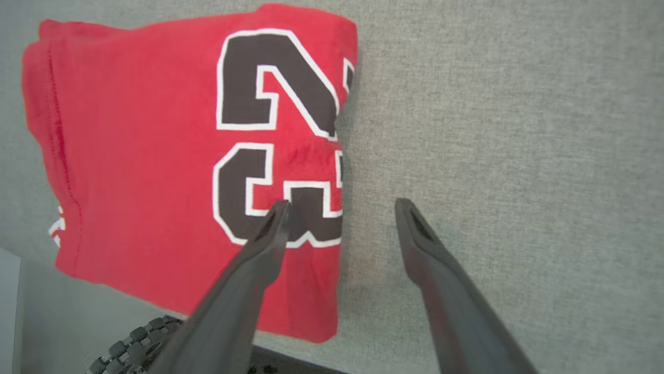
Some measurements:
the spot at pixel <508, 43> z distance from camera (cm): 12.4
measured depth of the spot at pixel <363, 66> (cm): 13.9
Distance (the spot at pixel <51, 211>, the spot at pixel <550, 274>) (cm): 34.6
